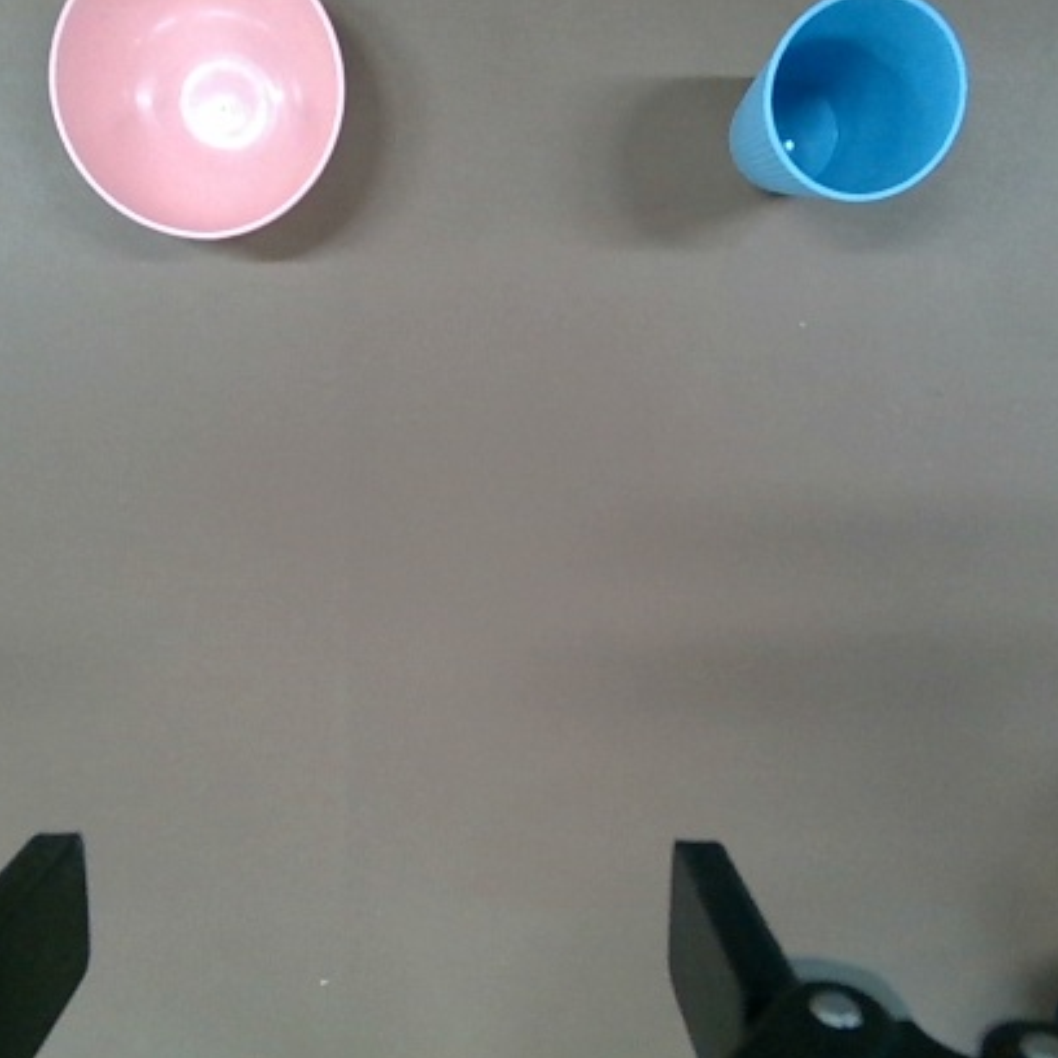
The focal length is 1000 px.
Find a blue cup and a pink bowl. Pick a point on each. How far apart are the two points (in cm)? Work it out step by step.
Blue cup: at (852, 112), depth ≈ 48.6 cm
Pink bowl: at (197, 65), depth ≈ 49.3 cm
Gap across the image ≈ 32.2 cm
Depth gap = 49.3 − 48.6 = 0.7 cm
Total distance = √(gap across the image² + depth gap²) = √(32.2² + 0.7²) = 32.2 cm
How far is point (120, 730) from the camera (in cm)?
57.5
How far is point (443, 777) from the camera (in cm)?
57.8
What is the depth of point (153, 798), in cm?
58.3
